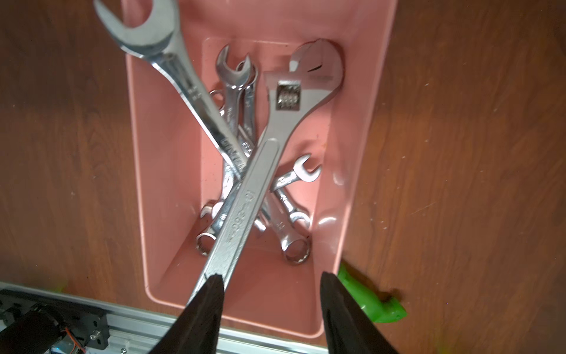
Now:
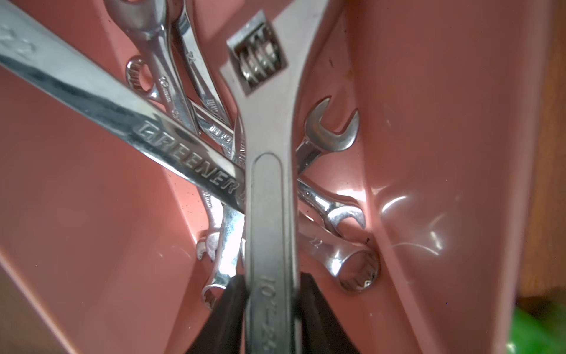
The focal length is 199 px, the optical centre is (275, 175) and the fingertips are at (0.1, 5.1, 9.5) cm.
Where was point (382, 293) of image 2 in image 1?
[306, 269]
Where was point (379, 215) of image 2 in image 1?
[317, 224]
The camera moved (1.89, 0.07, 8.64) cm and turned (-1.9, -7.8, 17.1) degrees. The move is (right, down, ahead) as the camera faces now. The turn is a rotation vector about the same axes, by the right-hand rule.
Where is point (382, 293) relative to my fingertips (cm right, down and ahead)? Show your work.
Match in image 1: (306, 269)
Lens distortion: small
Corrected for the turn = (306, 269) rotated by (1.9, 7.8, -17.1) degrees = (360, 247)
Parallax in y = 247 - 293 = -46 px
Pixels from centre = 247 - 175 = 72 px
Depth = (focal length · move down - pixels from centre · move ahead) / parallax = (199 · 0.07 - 72 · 8.64) / (-46) = (13.93 - 622.08) / (-46) = -608.15 / (-46) = 13.2 cm
Right of the camera ≈ 7.1 cm
Down from the camera ≈ 7.4 cm
From the fingertips = (right, down, depth) - fingertips = (7.1, 7.4, 13.2) - (0.1, 5.1, 9.5) = (7.0, 2.3, 3.7) cm
Between the fingers? no
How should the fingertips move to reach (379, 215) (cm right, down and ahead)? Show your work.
Match in image 1: (317, 224)
Lens distortion: small, but non-square pixels can throw off triangulation
Depth by eye ≈ 12.2 cm
Right of the camera ≈ 6.4 cm
Down from the camera ≈ 2.3 cm
From the fingertips = (right, down, depth) - fingertips = (6.4, 2.3, 12.2) - (0.1, 5.1, 9.5) = (6.3, -2.8, 2.7) cm
Between the fingers? no
